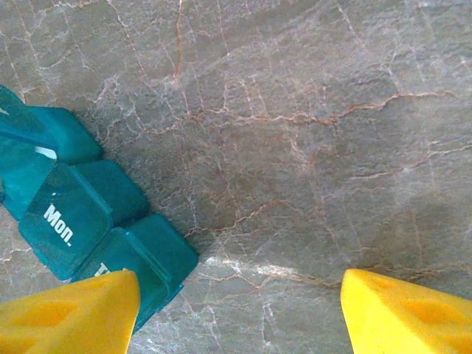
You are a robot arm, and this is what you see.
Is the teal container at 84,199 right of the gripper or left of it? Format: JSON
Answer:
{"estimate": "left"}
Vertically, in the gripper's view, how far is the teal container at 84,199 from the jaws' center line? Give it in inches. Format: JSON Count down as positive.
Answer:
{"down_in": -1.0}
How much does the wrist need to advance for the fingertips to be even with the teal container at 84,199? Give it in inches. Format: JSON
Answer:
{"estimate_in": 0.5}
